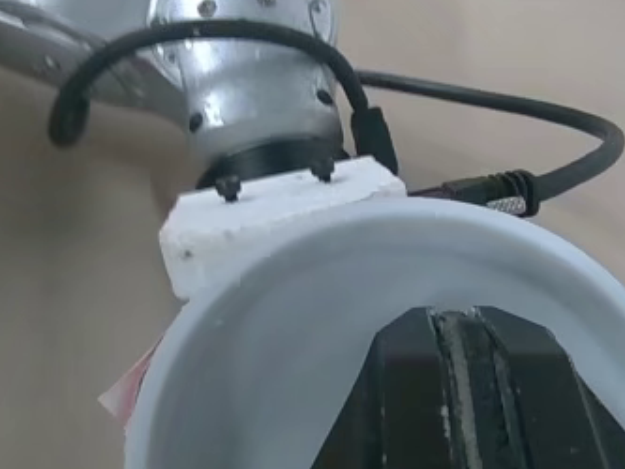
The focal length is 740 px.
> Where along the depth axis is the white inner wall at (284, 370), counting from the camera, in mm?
98 mm
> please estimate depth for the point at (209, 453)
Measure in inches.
3.8 in
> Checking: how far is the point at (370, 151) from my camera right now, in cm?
22.4 cm
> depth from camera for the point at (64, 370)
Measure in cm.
25.0 cm
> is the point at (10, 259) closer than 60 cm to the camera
yes
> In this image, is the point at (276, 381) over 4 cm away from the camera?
yes
